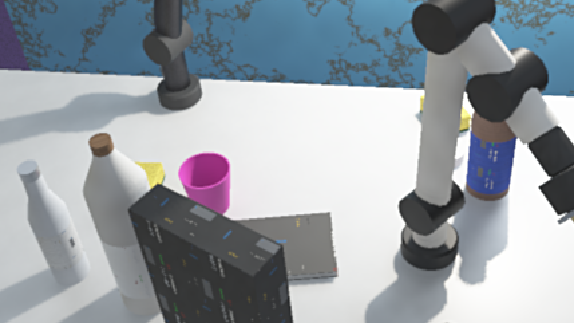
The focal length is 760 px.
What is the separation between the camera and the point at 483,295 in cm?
111.3

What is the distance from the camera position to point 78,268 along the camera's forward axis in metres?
1.17

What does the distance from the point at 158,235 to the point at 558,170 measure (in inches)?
18.15

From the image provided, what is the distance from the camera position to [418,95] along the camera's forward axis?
1.46m

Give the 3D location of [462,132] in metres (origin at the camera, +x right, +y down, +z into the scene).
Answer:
(0.303, -0.051, 1.370)

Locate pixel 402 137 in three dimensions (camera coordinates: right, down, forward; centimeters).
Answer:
(20.1, -4.2, 137.7)

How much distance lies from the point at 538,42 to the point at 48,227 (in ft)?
3.52

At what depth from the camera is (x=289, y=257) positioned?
3.857ft

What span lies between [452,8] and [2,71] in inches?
45.19

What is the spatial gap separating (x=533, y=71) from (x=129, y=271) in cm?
58.5

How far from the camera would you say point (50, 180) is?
1.38 m

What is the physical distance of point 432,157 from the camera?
1017 millimetres

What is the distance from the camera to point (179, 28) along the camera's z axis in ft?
4.57

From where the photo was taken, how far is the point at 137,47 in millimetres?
1859

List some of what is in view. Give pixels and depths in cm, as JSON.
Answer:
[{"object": "cup", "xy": [208, 174], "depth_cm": 128.9}, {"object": "bottle", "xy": [114, 224], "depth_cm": 99.6}]
